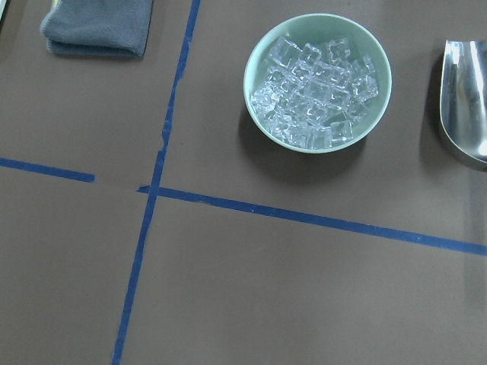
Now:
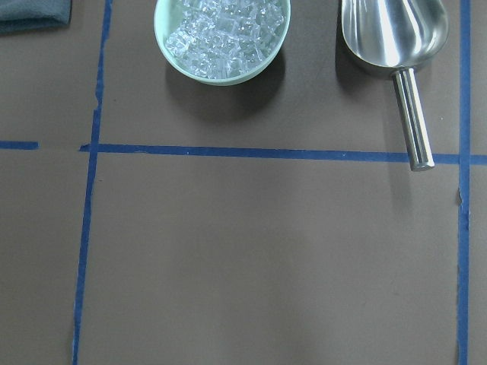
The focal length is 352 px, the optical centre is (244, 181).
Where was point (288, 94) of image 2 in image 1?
[366, 165]
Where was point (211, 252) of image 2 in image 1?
[265, 320]
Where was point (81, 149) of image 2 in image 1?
[140, 190]
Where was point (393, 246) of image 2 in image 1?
[460, 343]
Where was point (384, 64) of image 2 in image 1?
[478, 154]
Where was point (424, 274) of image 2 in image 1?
out of view
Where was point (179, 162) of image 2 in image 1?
[243, 219]
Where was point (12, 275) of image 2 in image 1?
[50, 312]
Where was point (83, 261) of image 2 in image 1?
[127, 309]
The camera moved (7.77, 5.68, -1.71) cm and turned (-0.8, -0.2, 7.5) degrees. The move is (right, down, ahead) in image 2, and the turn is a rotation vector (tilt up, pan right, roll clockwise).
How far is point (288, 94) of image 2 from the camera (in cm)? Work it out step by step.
Match in image 1: (366, 165)
Lens distortion: small
Without the rotation = (366, 165) rotated by (0.8, 0.2, -7.5) degrees = (364, 144)
Disparity in x = 364 - 288 = 76 px
Pixels from centre = 364 - 244 = 120 px
Depth = (focal length * move right - pixels from centre * move ahead) / disparity = (352 * 7.77 - 120 * (-1.71)) / 76 = (2735.04 - (-205.2)) / 76 = 2940.24 / 76 = 38.7 cm
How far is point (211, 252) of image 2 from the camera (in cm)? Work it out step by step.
Match in image 1: (265, 320)
Lens distortion: small
Without the rotation = (265, 320) rotated by (0.8, 0.2, -7.5) degrees = (284, 310)
Disparity in x = 284 - 211 = 73 px
Pixels from centre = 284 - 244 = 40 px
Depth = (focal length * move right - pixels from centre * move ahead) / disparity = (352 * 7.77 - 40 * (-1.71)) / 73 = (2735.04 - (-68.4)) / 73 = 2803.44 / 73 = 38.4 cm
